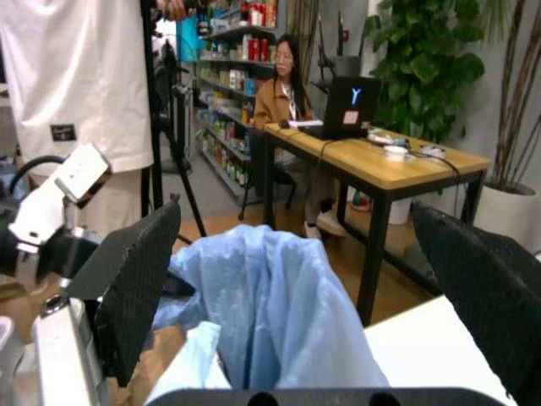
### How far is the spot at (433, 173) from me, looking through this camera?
about 111.7 cm

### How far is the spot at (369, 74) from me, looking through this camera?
about 256.7 cm

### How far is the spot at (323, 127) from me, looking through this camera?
about 145.4 cm

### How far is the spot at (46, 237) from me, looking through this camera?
about 22.6 cm

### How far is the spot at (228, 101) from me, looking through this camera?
about 334.4 cm

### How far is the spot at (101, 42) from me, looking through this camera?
about 65.5 cm

